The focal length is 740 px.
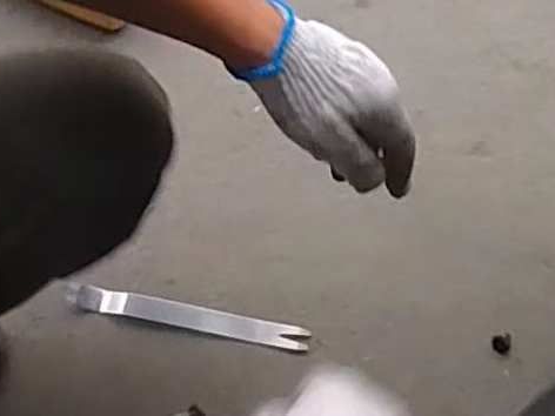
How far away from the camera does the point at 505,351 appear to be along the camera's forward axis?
0.70 metres

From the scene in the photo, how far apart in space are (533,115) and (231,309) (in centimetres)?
38.8

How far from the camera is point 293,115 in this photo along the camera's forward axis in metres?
0.44

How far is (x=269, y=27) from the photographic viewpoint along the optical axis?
0.41 m

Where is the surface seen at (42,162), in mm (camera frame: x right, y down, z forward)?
(-158, -31, 501)

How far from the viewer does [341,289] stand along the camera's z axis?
28.94 inches

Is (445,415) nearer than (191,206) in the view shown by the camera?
Yes

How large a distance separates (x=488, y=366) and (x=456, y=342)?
37mm

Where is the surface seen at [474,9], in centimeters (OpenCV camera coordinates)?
(22.9, -23.0, 85.1)

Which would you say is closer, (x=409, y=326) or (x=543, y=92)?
(x=409, y=326)

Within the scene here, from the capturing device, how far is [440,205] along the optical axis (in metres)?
0.77

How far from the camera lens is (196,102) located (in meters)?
0.79

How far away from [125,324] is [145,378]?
0.188 feet

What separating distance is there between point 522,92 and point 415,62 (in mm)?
122

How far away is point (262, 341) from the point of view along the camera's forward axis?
0.71 metres

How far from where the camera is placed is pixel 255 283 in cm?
73.7

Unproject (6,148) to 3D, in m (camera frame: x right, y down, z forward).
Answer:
(-0.181, -0.040, 0.496)

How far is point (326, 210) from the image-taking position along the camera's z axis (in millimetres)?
771

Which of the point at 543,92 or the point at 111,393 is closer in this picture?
the point at 111,393

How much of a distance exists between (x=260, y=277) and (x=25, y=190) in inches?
11.55

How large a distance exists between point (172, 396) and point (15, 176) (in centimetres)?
29.1
